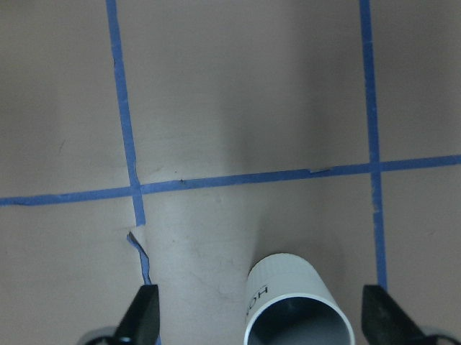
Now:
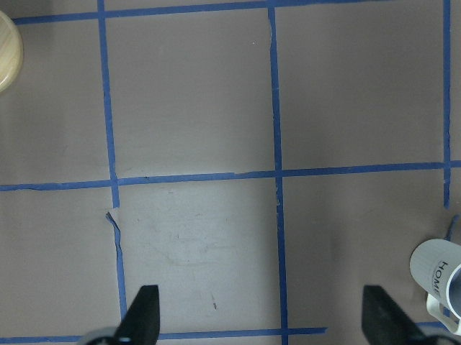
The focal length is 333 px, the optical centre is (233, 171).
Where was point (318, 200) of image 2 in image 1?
[434, 203]
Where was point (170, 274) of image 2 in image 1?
[222, 315]
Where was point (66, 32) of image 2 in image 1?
out of view
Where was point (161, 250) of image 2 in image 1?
[209, 282]
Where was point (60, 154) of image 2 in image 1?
[55, 152]
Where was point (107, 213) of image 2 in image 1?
[129, 233]
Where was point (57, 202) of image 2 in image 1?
[56, 221]
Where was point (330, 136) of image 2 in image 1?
[454, 107]
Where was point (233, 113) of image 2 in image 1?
[307, 79]
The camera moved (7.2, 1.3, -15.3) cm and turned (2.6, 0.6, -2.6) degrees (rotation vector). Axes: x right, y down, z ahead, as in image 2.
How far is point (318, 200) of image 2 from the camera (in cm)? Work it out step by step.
Same point in image 1: (434, 203)
Lens distortion: small
Corrected for the turn = (434, 203) rotated by (-2.6, -0.6, 2.6) degrees = (428, 227)
Disparity in x = 428 - 318 = 110 px
Pixels from centre = 428 - 233 = 195 px
Depth = (focal length * move right - pixels from centre * move ahead) / disparity = (333 * 7.2 - 195 * (-15.3)) / 110 = (2397.6 - (-2983.5)) / 110 = 5381.1 / 110 = 48.9 cm
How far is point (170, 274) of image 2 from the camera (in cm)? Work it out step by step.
Same point in image 1: (222, 315)
Lens distortion: small
Corrected for the turn = (222, 315) rotated by (-2.6, -0.6, 2.6) degrees = (211, 333)
Disparity in y = 333 - 274 = 59 px
Pixels from centre = 333 - 171 = 162 px
Depth = (focal length * move down - pixels from centre * move ahead) / disparity = (333 * 1.3 - 162 * (-15.3)) / 59 = (432.9 - (-2478.6)) / 59 = 2911.5 / 59 = 49.3 cm
